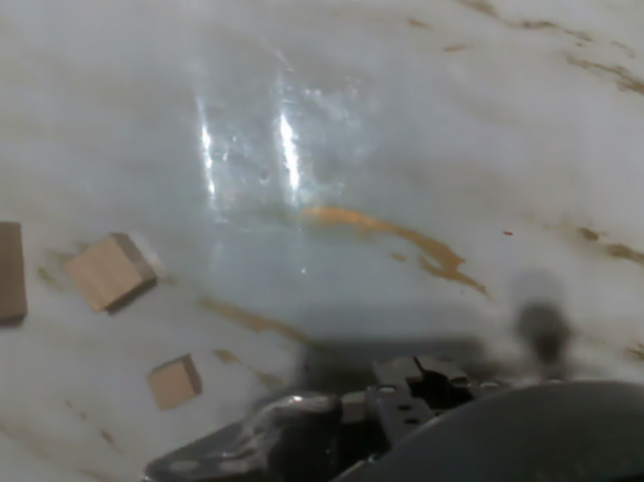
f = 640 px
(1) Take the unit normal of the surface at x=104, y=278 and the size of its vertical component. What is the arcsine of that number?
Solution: 87°.
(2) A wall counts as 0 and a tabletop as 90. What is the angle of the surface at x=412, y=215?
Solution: 90°.
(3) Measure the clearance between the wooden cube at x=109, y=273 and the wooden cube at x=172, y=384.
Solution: 4.0 centimetres.
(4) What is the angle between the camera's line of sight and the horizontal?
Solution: 88°.
